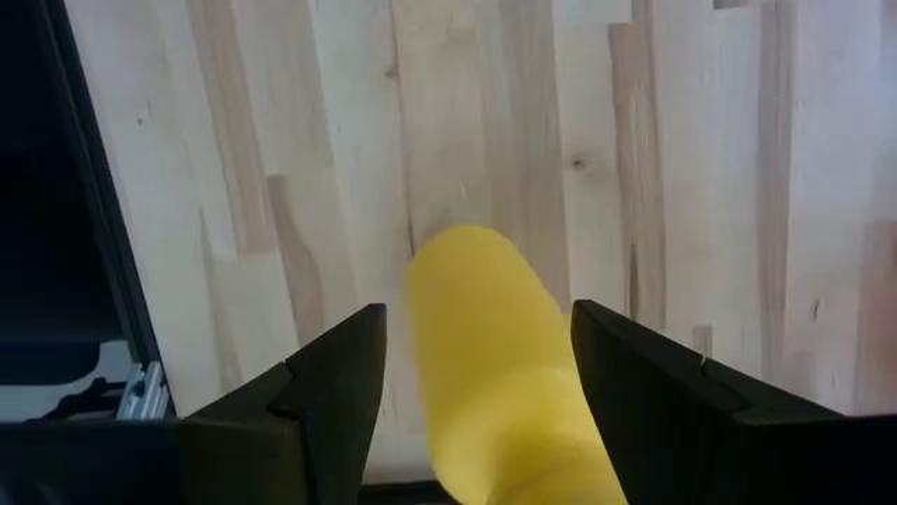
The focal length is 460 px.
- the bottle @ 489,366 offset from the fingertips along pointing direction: 3.7 centimetres
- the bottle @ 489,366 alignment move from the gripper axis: right: 0.4 centimetres and down: 3.7 centimetres
